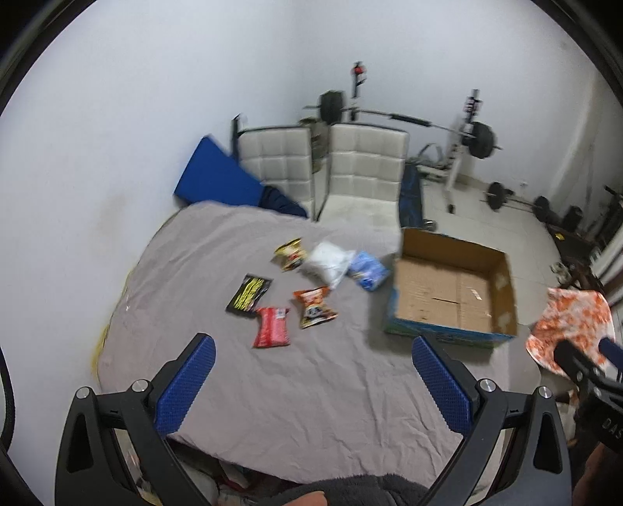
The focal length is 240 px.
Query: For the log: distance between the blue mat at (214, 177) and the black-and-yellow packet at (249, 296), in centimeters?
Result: 56.9
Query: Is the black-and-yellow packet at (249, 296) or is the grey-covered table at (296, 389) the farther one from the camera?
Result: black-and-yellow packet
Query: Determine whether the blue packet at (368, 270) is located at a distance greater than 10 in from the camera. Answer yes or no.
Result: Yes.
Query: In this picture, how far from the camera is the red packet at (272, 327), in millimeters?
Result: 498
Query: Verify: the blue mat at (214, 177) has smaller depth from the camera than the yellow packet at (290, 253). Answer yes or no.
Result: No.
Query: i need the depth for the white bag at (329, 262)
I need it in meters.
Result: 0.571
